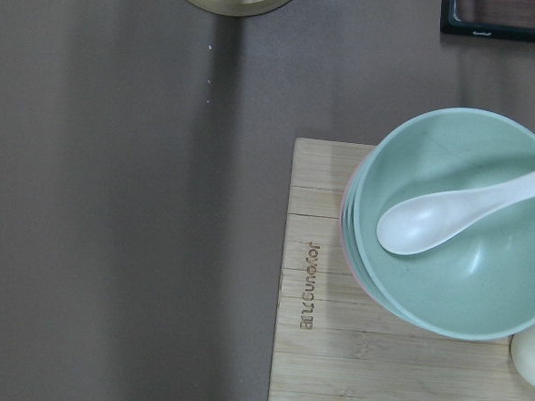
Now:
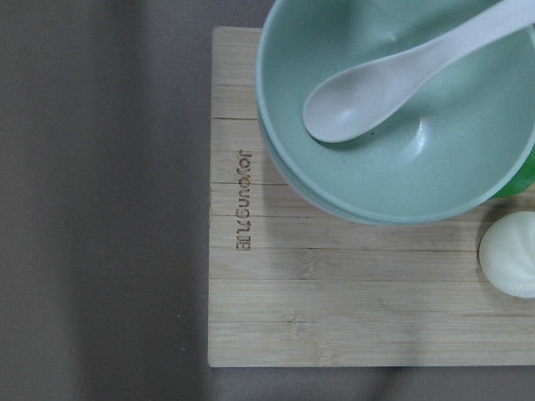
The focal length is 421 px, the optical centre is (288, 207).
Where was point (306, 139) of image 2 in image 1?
[378, 249]
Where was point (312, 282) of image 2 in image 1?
[363, 362]
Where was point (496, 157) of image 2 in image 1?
out of view
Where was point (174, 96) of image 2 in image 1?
[257, 191]
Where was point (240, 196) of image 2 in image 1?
[306, 281]
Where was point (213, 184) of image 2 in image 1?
[285, 269]
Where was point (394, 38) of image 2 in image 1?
[454, 171]
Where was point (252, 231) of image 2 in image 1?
[315, 312]
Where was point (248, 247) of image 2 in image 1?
[310, 326]
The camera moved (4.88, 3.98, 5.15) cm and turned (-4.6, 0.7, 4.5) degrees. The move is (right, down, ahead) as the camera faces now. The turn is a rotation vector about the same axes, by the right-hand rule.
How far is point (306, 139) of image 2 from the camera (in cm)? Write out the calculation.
Same point in image 1: (378, 249)
Lens distortion: small
With the camera's turn undone = (378, 249) rotated by (4.6, -0.7, -4.5) degrees = (374, 208)
Shift in y = 208 - 139 = 69 px
Pixels from centre = 208 - 207 = 1 px
Depth = (focal length · move down - pixels from centre · move ahead) / shift = (421 · 3.98 - 1 · 5.15) / 69 = (1675.58 - 5.15) / 69 = 1670.43 / 69 = 24.2 cm
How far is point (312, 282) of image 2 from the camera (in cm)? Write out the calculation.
Same point in image 1: (363, 362)
Lens distortion: small
With the camera's turn undone = (363, 362) rotated by (4.6, -0.7, -4.5) degrees = (366, 318)
Shift in x = 366 - 312 = 54 px
Pixels from centre = 366 - 288 = 78 px
Depth = (focal length · move right - pixels from centre · move ahead) / shift = (421 · 4.88 - 78 · 5.15) / 54 = (2054.48 - 401.7) / 54 = 1652.78 / 54 = 30.6 cm
